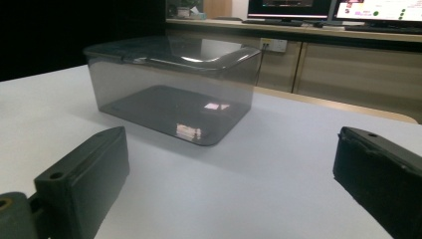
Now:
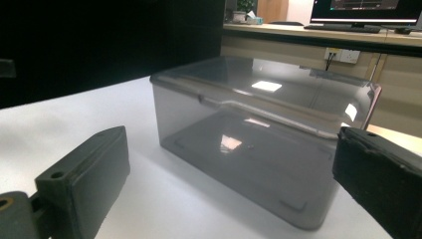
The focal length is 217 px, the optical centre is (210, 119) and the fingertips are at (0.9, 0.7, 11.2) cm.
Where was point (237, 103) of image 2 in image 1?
[148, 58]
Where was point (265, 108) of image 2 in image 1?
[168, 59]
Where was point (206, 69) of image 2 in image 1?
[133, 42]
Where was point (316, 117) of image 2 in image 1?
[203, 62]
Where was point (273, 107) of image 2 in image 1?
[174, 59]
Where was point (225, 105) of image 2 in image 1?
[138, 59]
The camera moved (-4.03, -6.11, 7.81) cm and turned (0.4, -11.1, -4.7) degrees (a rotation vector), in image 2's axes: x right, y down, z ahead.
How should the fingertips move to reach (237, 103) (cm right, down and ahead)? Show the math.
Match in image 1: (148, 58)
Lens distortion: small
Corrected for the turn = (148, 58) rotated by (-0.4, 11.1, 4.7) degrees = (197, 59)
Shift in y = 59 − 103 = -44 px
Pixels from centre = 59 − 119 = -60 px
Depth = (focal length × move down − pixels from centre × move ahead) / shift = (217 × (-6.11) − (-60) × 7.81) / (-44) = (-1325.87 − (-468.6)) / (-44) = -857.27 / (-44) = 19.5 cm
Right of the camera = (x − centre x) × depth / focal length = (237 − 210) × 19.5 / 217 = 2.4 cm
Down from the camera = (y − centre y) × depth / focal length = (103 − 119) × 19.5 / 217 = -1.4 cm
From the fingertips = (right, down, depth) − fingertips = (2.4, -1.4, 19.5) − (0.9, 0.7, 11.2) = (1.5, -2.1, 8.3) cm
Between the fingers? no
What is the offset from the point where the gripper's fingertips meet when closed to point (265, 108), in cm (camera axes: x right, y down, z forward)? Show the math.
Match in image 1: (168, 59)
Lens distortion: small
Corrected for the turn = (168, 59) rotated by (-0.4, 11.1, 4.7) degrees = (215, 60)
Shift in x = 215 − 265 = -50 px
Pixels from centre = 215 − 210 = 5 px
Depth = (focal length × move right − pixels from centre × move ahead) / shift = (217 × (-4.03) − 5 × 7.81) / (-50) = (-874.51 − 39.05) / (-50) = -913.56 / (-50) = 18.3 cm
Right of the camera = (x − centre x) × depth / focal length = (265 − 210) × 18.3 / 217 = 4.6 cm
Down from the camera = (y − centre y) × depth / focal length = (108 − 119) × 18.3 / 217 = -0.9 cm
From the fingertips = (right, down, depth) − fingertips = (4.6, -0.9, 18.3) − (0.9, 0.7, 11.2) = (3.7, -1.6, 7.1) cm
Between the fingers? no
